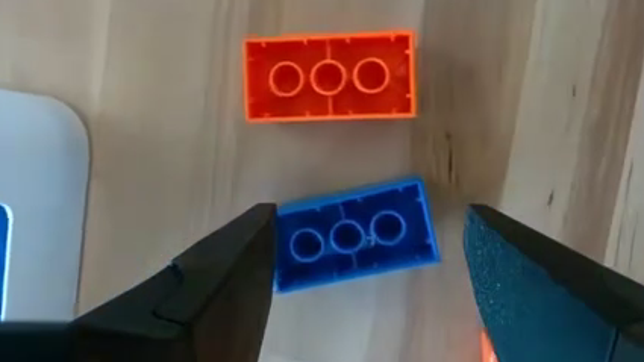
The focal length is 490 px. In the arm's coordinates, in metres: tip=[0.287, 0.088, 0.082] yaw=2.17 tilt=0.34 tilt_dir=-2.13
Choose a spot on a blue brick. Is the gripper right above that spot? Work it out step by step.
Blue brick: pixel (353, 235)
Going straight down, the gripper lands at: (389, 187)
Gap right in the image ≈ -0.014 m
Gap up in the image ≈ -0.020 m
Image right, in the arm's axes = (cos(yaw), sin(yaw)) = (cos(2.17), sin(2.17)) = (-0.564, 0.826)
Image up, in the arm's axes = (-sin(yaw), cos(yaw)) = (-0.826, -0.564)
Move = gap right × image right + gap up × image up = -0.014 × (-0.564, 0.826) + (-0.020) × (-0.826, -0.564) = (0.024, 0.000) m
Goal = tip + move = (0.287, 0.088) + (0.024, 0.000) = (0.311, 0.088) m
Distance to move = √(0.024² + 0.000²) = 0.024 m
Lined up (within 0.02 m)? 0.024 ≥ 0.02, so no
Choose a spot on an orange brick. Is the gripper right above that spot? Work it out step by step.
Orange brick: pixel (329, 78)
Going straight down, the gripper lands at: (389, 187)
Gap right in the image ≈ -0.023 m
Gap up in the image ≈ 0.041 m
Image right, in the arm's axes = (cos(yaw), sin(yaw)) = (cos(2.17), sin(2.17)) = (-0.564, 0.826)
Image up, in the arm's axes = (-sin(yaw), cos(yaw)) = (-0.826, -0.564)
Move = gap right × image right + gap up × image up = -0.023 × (-0.564, 0.826) + 0.041 × (-0.826, -0.564) = (-0.021, -0.042) m
Goal = tip + move = (0.287, 0.088) + (-0.021, -0.042) = (0.266, 0.046) m
Distance to move = √((-0.021)² + (-0.042)²) = 0.047 m
Lined up (within 0.02 m)? 0.047 ≥ 0.02, so no
